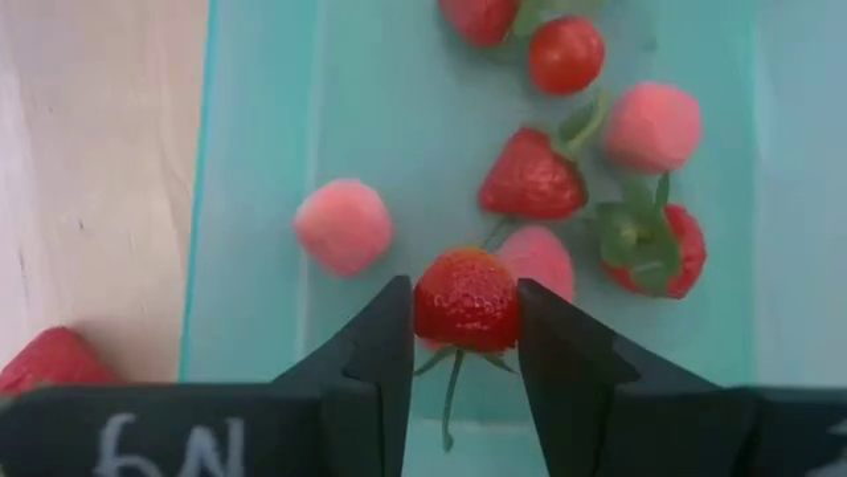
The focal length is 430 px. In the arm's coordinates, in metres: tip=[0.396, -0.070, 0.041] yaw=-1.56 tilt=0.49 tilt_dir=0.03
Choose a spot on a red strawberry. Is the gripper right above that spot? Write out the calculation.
Red strawberry: pixel (466, 298)
Where the gripper would land: (463, 309)
Error right in the image ≈ -0.001 m
Error up in the image ≈ 0.003 m
Image right, in the arm's axes = (cos(yaw), sin(yaw)) = (cos(-1.56), sin(-1.56)) = (0.011, -1.000)
Image up, in the arm's axes = (-sin(yaw), cos(yaw)) = (1.000, 0.011)
Move = error right * image right + error up * image up = -0.001 * (0.011, -1.000) + 0.003 * (1.000, 0.011) = (0.003, 0.001) m
Goal = tip + move = (0.396, -0.070) + (0.003, 0.001) = (0.399, -0.069) m
Distance to move = sqrt(0.003^2 + 0.001^2) = 0.003 m
Lined up (within 0.02 m)? 0.003 < 0.02, so yes
